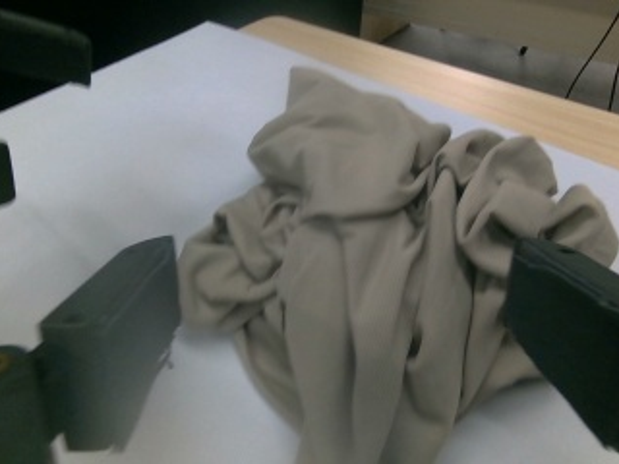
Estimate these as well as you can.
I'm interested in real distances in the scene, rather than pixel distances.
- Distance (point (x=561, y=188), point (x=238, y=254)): 8.0 inches
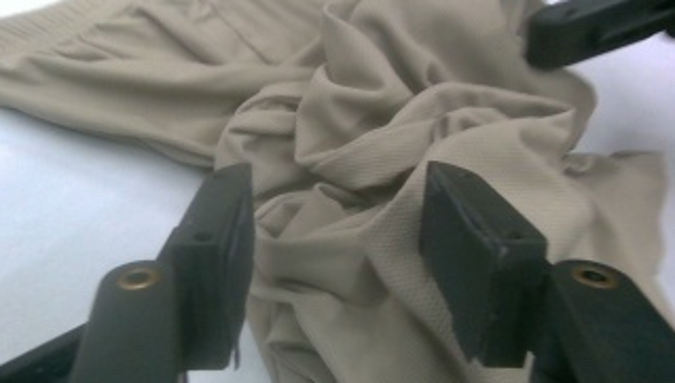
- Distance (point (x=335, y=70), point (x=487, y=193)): 3.6 inches
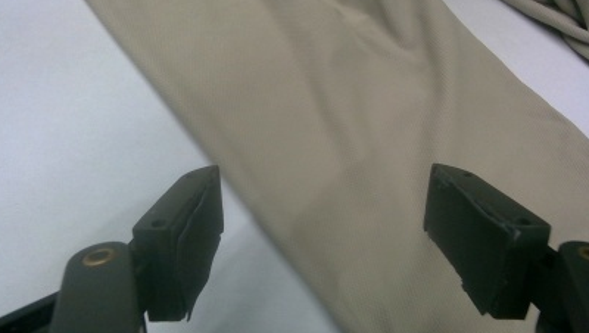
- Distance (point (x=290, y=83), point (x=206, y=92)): 1.7 inches
